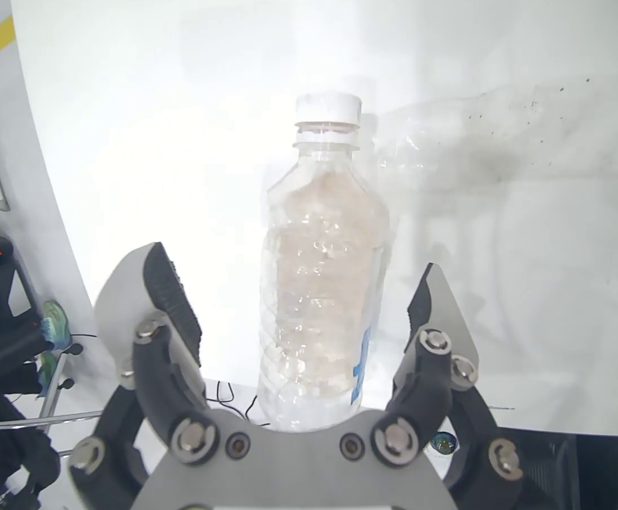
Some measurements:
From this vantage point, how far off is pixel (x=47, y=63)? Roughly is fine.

7 in.

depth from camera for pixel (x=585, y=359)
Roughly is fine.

6 in.

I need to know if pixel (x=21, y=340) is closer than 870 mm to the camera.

No.

